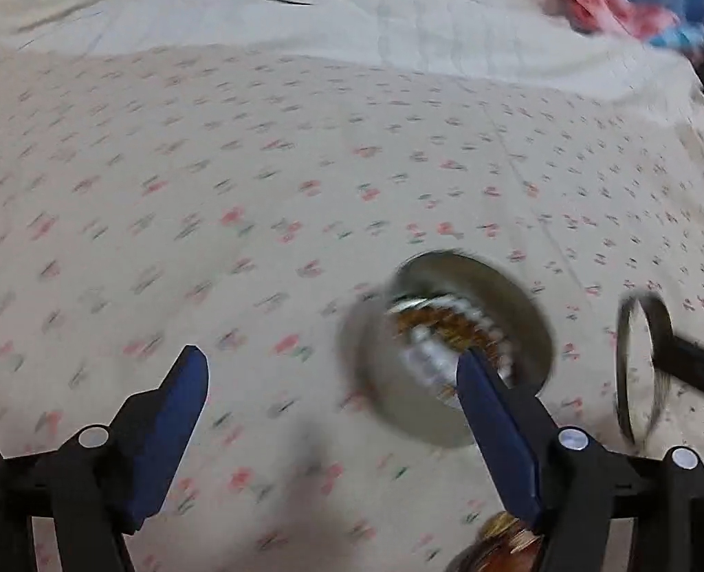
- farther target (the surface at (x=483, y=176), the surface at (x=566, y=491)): surface at (x=483, y=176)
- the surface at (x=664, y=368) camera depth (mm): 160
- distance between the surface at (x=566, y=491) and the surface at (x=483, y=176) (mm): 322
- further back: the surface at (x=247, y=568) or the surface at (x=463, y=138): surface at (x=463, y=138)
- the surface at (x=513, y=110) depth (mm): 416
